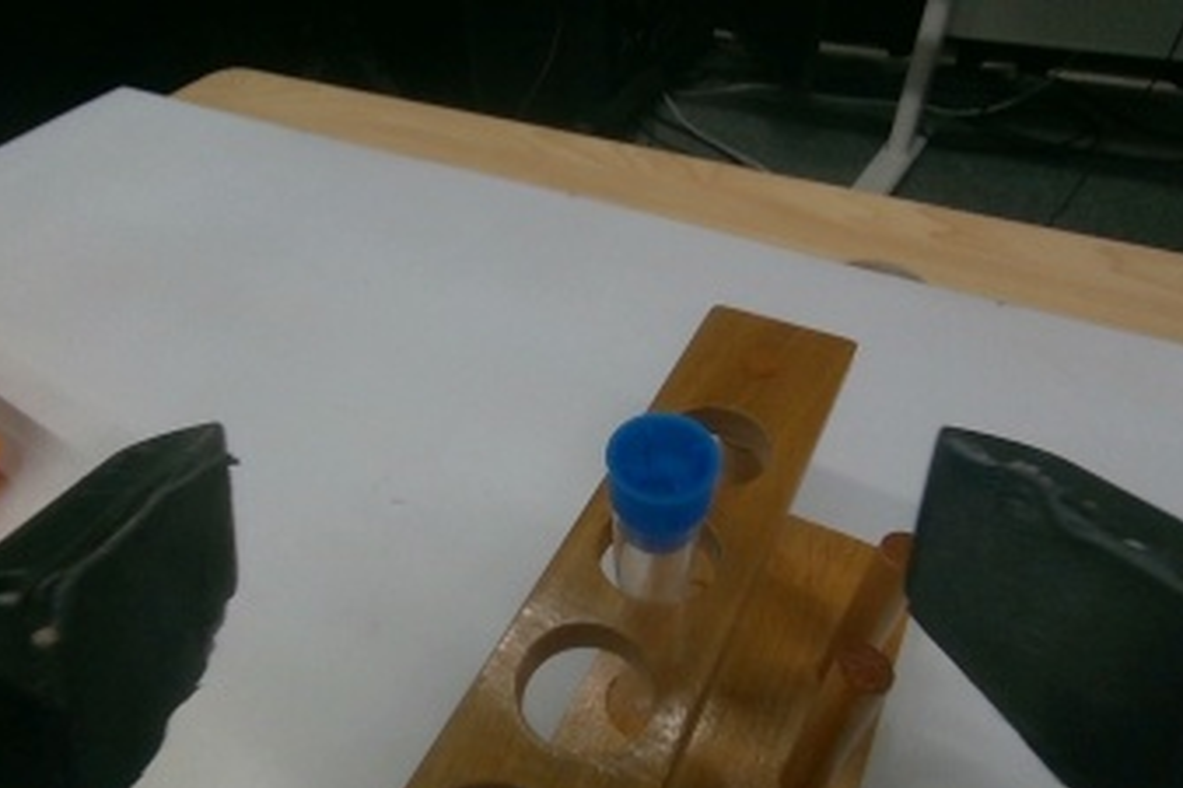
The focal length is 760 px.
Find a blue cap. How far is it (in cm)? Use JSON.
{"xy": [659, 446], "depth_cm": 11.4}
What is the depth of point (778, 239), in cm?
38.3
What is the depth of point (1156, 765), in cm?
6.1
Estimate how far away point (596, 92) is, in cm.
155.4
